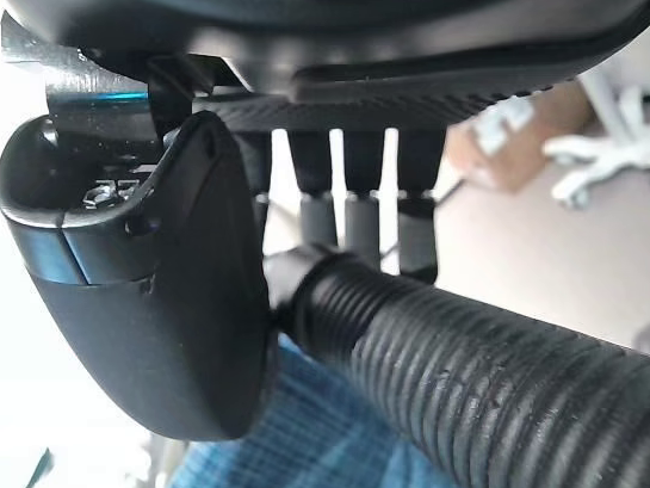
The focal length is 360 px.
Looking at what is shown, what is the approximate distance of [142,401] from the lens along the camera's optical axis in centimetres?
7.1

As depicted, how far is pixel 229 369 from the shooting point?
0.250ft

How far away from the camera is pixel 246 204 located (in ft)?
0.237

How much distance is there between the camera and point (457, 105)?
75mm

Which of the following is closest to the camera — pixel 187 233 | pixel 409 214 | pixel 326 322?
pixel 187 233

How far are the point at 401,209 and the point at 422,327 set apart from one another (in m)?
0.075

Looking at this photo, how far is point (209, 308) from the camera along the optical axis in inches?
2.64

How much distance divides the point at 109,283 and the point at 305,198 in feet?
0.312

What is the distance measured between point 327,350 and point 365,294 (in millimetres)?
16

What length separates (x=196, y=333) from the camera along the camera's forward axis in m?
0.066

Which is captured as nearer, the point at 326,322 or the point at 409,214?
the point at 326,322

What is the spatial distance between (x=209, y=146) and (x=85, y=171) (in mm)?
21

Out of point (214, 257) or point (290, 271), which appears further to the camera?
point (290, 271)

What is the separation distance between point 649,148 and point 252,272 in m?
1.209

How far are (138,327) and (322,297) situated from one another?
0.132ft

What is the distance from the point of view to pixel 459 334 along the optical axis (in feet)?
0.207

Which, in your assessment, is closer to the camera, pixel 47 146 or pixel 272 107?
pixel 47 146

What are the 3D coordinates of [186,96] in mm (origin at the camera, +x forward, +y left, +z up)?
(60, 23, 25)

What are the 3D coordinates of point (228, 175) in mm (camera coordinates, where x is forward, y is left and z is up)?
(66, 18, 13)

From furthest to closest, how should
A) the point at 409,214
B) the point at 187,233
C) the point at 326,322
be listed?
the point at 409,214 → the point at 326,322 → the point at 187,233

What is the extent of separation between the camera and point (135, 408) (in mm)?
73

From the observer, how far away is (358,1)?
0.045 meters

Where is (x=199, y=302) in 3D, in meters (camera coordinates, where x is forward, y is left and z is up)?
(0.065, 0.023, -0.011)
